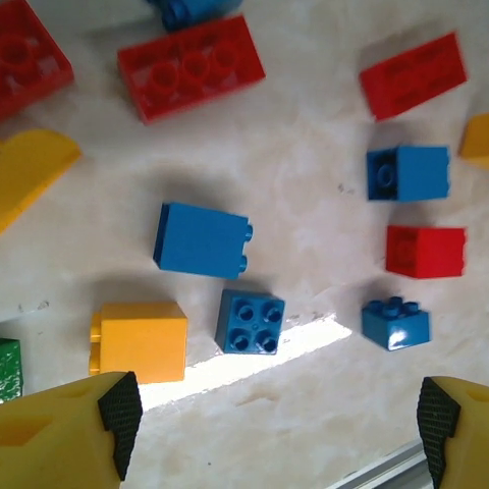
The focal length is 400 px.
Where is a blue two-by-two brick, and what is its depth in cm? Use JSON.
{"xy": [251, 321], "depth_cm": 21.3}
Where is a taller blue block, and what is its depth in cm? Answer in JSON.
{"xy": [203, 239], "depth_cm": 19.0}
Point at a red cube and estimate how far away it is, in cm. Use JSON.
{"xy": [426, 252], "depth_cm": 24.2}
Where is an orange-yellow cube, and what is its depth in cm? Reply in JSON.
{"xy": [139, 341], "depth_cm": 18.4}
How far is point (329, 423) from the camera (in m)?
0.267
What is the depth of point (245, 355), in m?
0.238
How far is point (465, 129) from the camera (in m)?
0.285
